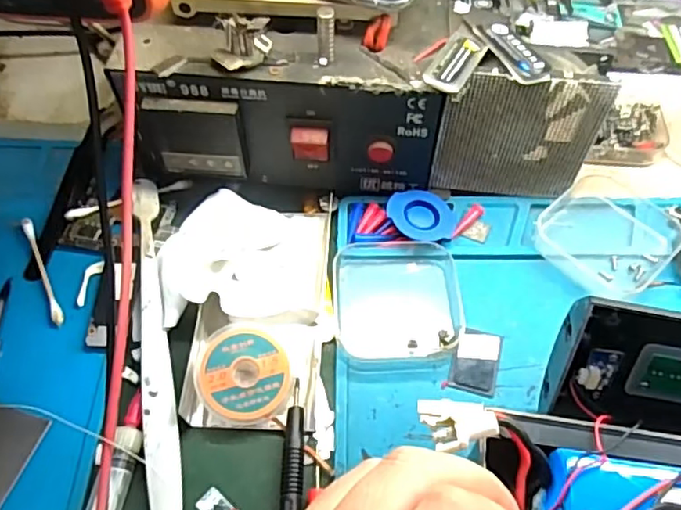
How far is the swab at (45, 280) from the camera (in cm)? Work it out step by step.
Edge pixels: (25, 218), (60, 325)
Actual size ~ 5.9 cm
Apparent size = sqrt((60 - 25)**2 + (325 - 218)**2) = 113 px
Focal length ~ 590 px
Depth = focal length * actual size / apparent size = 590 * 5.9 / 113 = 30.8 cm
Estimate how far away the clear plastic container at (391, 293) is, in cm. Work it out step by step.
Edge pixels: (334, 300), (462, 300)
Actual size ~ 6.5 cm
Apparent size = 462 - 334 = 128 px
Depth = focal length * actual size / apparent size = 590 * 6.5 / 128 = 30.0 cm
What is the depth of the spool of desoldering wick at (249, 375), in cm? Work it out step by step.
Edge pixels: (245, 326), (245, 425)
Actual size ~ 4.6 cm
Apparent size = 425 - 326 = 99 px
Depth = focal length * actual size / apparent size = 590 * 4.6 / 99 = 27.4 cm
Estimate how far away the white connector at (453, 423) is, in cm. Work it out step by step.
Edge pixels: (419, 420), (498, 420)
Actual size ~ 2.7 cm
Apparent size = 498 - 419 = 79 px
Depth = focal length * actual size / apparent size = 590 * 2.7 / 79 = 20.2 cm
